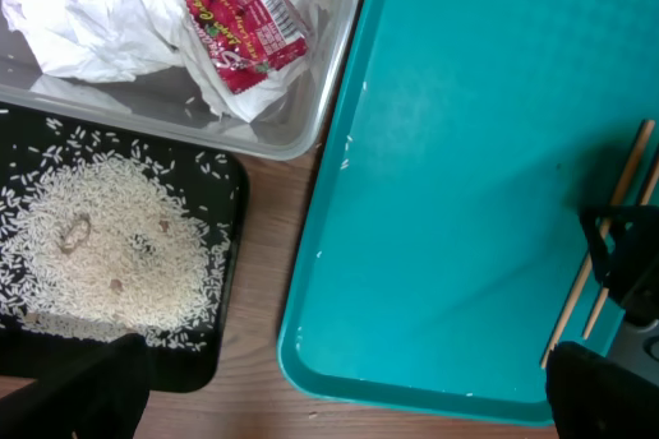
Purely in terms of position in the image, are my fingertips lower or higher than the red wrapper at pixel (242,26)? lower
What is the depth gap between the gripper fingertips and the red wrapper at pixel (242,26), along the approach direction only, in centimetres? 21.2 cm
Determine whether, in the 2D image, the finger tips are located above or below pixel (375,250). below
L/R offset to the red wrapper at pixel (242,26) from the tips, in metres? left: 0.068 m
